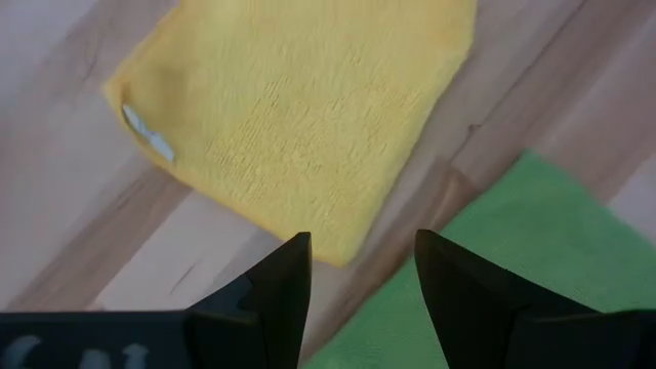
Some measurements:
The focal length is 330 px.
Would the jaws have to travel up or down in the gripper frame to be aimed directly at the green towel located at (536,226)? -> down
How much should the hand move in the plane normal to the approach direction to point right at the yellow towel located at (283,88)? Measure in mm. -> left by 38 millimetres; up by 44 millimetres
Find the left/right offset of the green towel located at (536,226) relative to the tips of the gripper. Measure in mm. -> right by 95 millimetres
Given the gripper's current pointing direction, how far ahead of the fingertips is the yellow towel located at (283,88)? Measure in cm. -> around 10.2 centimetres
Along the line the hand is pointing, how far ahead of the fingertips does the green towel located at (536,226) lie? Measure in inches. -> around 2.2 inches
